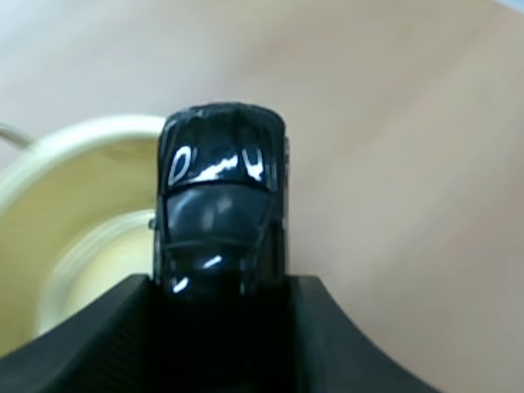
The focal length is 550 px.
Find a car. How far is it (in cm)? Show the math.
Location: (221, 214)
Opposite edges: (152, 272), (285, 273)
Size in pixels = √((285 − 152)² + (273 − 272)²) = 133 px
Actual size ≈ 2.8 cm
Depth = focal length × actual size / size in pixels = 550 × 2.8 / 133 = 11.6 cm
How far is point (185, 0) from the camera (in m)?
0.457
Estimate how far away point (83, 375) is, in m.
0.077
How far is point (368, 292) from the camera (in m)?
0.294
